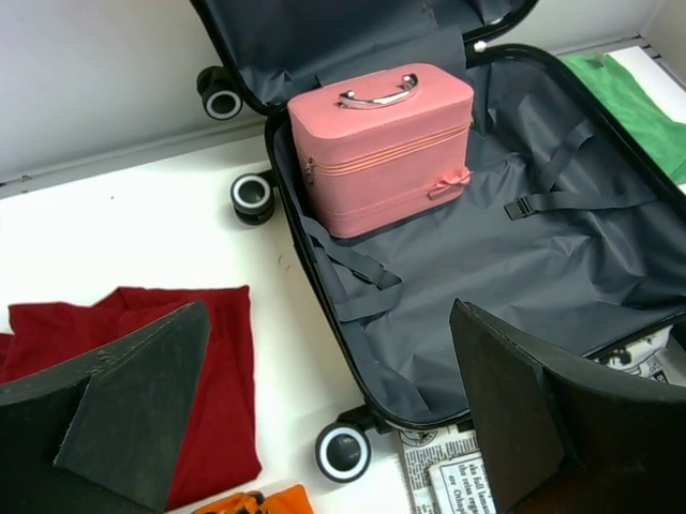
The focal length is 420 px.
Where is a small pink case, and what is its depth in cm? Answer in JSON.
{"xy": [381, 145], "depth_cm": 44.4}
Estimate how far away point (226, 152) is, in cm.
62.5
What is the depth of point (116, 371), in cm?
9.0
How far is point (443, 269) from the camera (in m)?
0.526
